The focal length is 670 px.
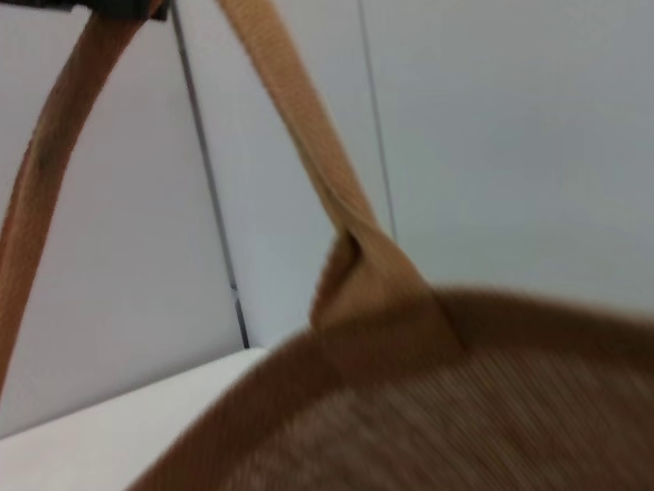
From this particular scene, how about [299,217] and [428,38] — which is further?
[299,217]

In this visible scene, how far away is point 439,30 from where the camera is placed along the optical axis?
1.595ft

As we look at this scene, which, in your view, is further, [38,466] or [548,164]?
[38,466]

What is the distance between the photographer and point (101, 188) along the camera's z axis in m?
0.819

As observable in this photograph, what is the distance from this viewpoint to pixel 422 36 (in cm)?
50.4

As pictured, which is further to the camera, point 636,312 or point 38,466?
point 38,466

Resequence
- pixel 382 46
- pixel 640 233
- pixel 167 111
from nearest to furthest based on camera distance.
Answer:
1. pixel 640 233
2. pixel 382 46
3. pixel 167 111

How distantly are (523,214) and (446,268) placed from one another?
0.328ft

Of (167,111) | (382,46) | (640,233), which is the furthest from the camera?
(167,111)

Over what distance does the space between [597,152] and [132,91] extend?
0.598 metres

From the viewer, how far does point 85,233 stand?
813 mm

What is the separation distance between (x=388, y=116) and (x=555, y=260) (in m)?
0.190

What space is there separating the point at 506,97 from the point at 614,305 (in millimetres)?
149

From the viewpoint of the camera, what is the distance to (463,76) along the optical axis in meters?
0.477

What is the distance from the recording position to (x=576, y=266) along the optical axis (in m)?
0.429

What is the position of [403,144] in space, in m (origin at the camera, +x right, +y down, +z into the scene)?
(0.062, -0.082, 0.551)

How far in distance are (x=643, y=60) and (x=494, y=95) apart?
10.9cm

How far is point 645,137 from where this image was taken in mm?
369

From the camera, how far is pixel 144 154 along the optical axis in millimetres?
844

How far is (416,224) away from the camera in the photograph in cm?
55.8

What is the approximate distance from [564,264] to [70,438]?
1.815ft

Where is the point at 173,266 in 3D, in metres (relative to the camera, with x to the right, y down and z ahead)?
(-0.198, 0.028, 0.877)

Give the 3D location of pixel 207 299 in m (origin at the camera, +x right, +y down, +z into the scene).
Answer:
(-0.160, 0.072, 0.908)
